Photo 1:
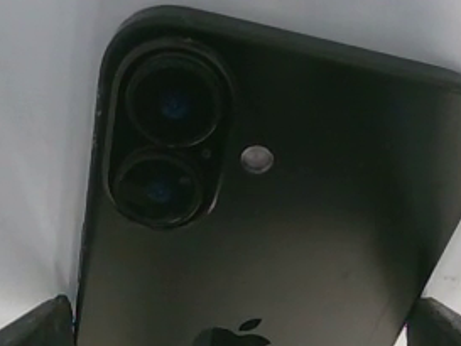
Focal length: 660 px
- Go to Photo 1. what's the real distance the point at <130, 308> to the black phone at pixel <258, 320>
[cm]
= 3
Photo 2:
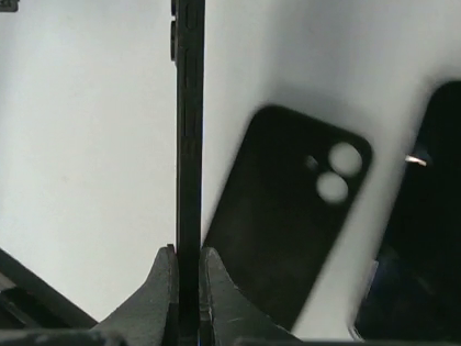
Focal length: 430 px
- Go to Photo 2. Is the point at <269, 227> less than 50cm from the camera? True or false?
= True
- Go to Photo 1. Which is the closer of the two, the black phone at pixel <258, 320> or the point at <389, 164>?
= point at <389, 164>
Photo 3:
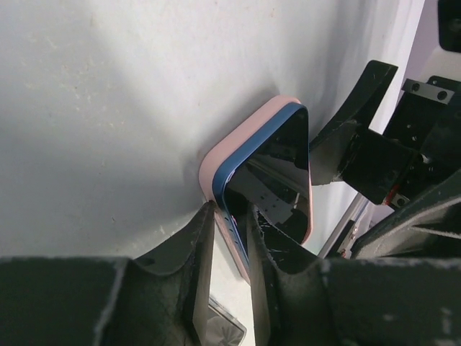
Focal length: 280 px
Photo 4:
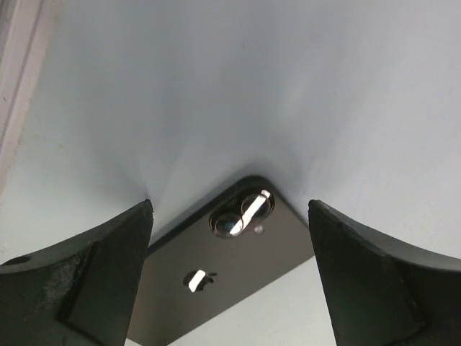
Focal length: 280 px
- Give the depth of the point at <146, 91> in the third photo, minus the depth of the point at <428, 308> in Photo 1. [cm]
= -4
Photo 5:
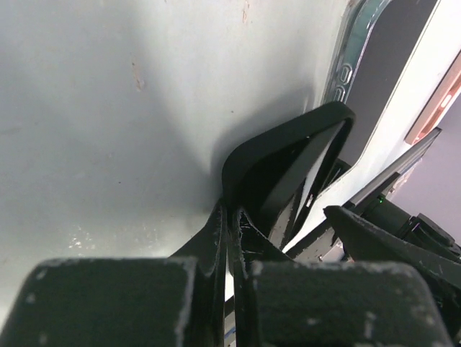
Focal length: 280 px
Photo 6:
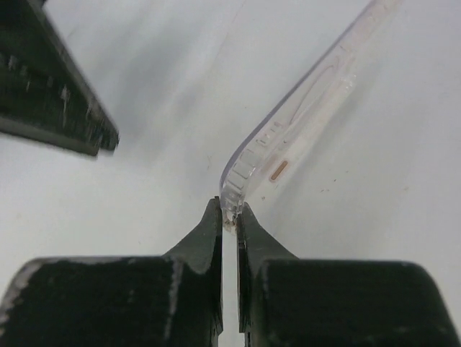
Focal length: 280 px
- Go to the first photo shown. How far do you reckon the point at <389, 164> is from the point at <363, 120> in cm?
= 1
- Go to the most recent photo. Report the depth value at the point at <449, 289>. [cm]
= 23
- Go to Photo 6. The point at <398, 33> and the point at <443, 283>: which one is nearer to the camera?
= point at <443, 283>
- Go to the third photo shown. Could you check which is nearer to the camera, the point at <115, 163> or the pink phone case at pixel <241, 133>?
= point at <115, 163>
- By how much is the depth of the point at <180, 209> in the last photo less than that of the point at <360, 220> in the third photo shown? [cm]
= 31
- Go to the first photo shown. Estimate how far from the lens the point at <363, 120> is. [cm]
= 11
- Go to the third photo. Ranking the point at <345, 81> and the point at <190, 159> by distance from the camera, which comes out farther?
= point at <345, 81>
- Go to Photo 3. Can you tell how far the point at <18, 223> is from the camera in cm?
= 8
